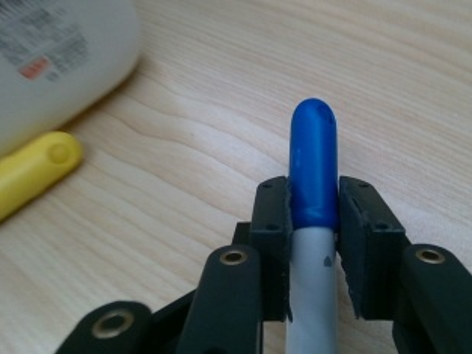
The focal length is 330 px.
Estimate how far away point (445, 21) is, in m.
0.180
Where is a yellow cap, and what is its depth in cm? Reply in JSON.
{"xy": [18, 177], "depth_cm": 12.4}
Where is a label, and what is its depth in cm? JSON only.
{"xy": [35, 41], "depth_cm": 11.3}
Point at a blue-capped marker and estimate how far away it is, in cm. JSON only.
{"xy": [314, 170], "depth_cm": 9.7}
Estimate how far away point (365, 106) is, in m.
0.153
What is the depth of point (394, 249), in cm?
7.1
